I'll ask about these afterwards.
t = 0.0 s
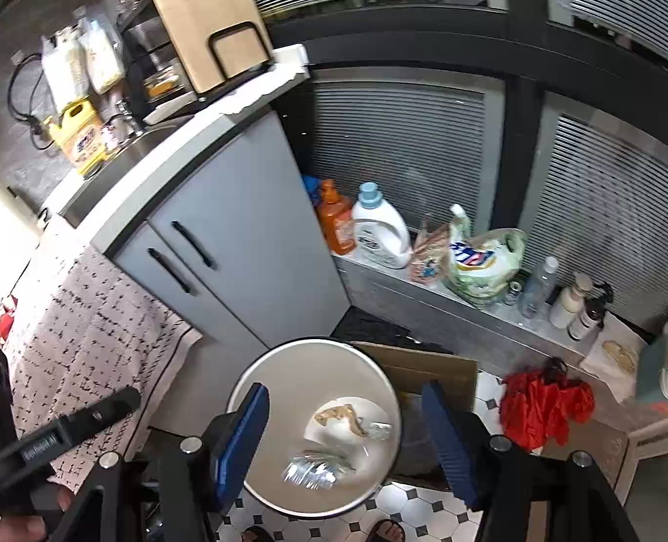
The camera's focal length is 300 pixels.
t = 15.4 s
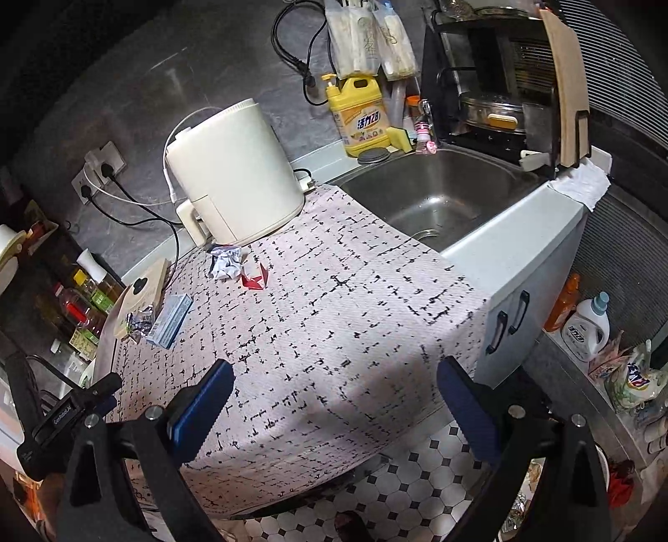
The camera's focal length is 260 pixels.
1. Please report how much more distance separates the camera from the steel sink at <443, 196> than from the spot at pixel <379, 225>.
Around 212 mm
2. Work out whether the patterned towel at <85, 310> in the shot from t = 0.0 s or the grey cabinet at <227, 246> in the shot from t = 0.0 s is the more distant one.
The grey cabinet
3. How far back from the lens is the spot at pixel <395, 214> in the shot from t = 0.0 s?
Around 729 mm
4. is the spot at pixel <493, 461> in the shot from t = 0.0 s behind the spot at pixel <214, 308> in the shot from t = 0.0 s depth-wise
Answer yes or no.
No
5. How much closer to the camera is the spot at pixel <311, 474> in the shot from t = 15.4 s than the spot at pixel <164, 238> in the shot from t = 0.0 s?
111 mm
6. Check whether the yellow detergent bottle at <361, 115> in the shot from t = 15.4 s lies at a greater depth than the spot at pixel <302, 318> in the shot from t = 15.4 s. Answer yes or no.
Yes
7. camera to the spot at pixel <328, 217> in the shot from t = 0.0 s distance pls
Around 813 mm
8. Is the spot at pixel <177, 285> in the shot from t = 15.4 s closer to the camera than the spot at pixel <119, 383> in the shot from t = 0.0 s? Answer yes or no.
No
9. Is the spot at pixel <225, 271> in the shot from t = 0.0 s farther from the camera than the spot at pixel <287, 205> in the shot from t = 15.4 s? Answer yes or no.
Yes
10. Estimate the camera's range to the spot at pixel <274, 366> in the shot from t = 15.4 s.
Around 280 mm
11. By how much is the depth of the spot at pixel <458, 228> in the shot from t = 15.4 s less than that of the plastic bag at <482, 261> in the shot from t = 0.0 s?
283 mm
